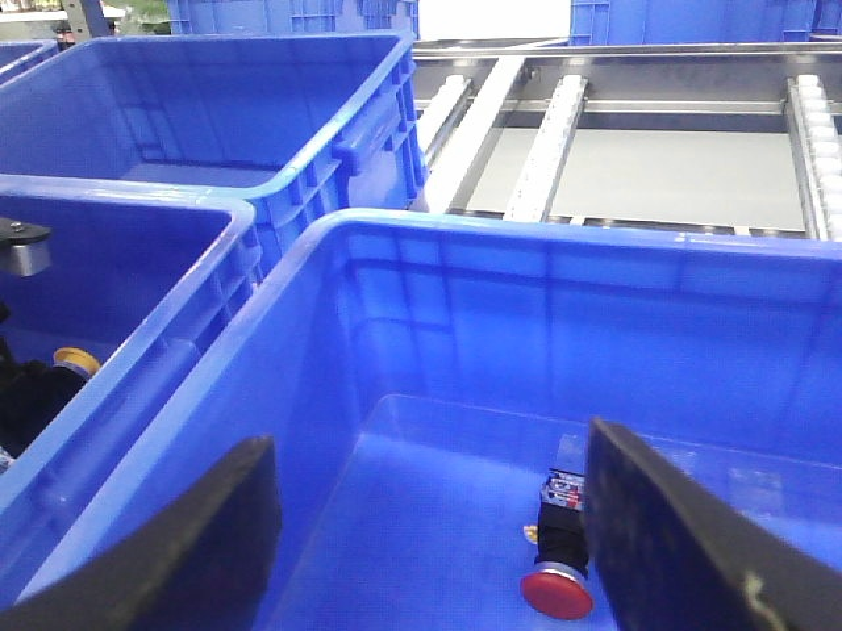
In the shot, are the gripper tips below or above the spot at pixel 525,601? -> The gripper tips appear above the spot at pixel 525,601 in the shot.
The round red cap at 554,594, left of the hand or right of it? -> Right, no doubt.
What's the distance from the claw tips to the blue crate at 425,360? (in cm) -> The blue crate at 425,360 is 31.6cm away.
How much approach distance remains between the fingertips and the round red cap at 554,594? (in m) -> About 0.155m, forward only.
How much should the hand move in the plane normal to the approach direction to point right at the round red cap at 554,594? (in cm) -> Go 6.6cm right and 18.3cm down.
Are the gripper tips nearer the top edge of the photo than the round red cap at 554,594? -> Yes.
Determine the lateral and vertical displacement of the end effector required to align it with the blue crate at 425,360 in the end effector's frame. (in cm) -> The gripper should go 0.3cm right and 11.9cm down.
